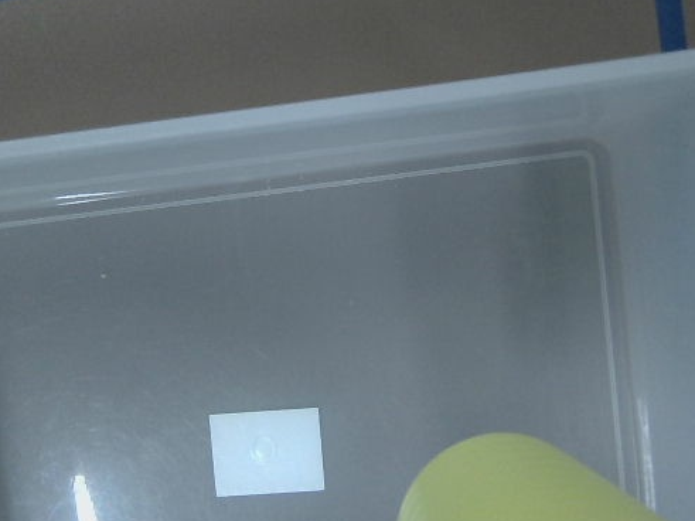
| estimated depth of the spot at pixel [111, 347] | 272mm. |
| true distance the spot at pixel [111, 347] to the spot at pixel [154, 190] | 67mm. |
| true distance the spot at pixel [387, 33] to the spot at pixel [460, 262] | 95mm. |
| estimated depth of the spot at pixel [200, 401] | 272mm. |
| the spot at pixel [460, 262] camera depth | 262mm. |
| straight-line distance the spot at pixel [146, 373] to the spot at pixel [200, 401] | 25mm. |
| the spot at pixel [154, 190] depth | 266mm. |
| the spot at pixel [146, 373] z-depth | 273mm. |
